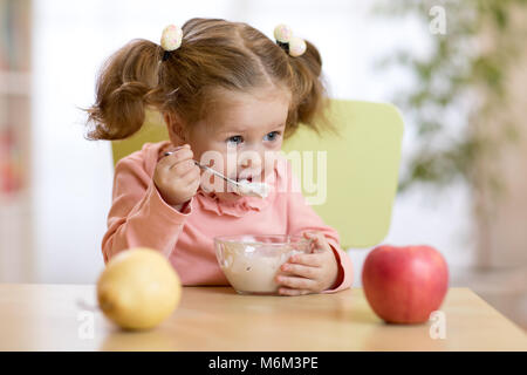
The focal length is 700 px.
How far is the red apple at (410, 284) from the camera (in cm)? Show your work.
Edges: (361, 284), (449, 284)
True size ≈ 9.2 cm
Size in the image = 449 - 361 = 88 px
Distance = focal length · true size / size in the image = 700 · 9.2 / 88 = 73.2 cm
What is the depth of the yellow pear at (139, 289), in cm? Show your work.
Edges: (96, 289), (181, 289)
True size ≈ 8.4 cm
Size in the image = 181 - 96 = 85 px
Distance = focal length · true size / size in the image = 700 · 8.4 / 85 = 69.2 cm
